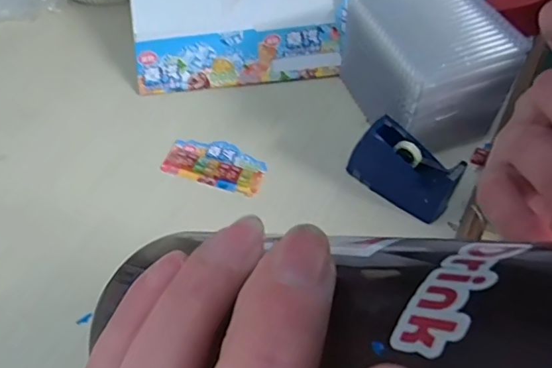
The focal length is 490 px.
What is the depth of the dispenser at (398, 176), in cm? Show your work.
Endpoints: (356, 143), (450, 198)
Real size ≈ 14.3 cm
Size in pixels = √((450 - 356)² + (198 - 143)²) = 109 px
Depth = focal length · real size / size in pixels = 490 · 14.3 / 109 = 64.3 cm
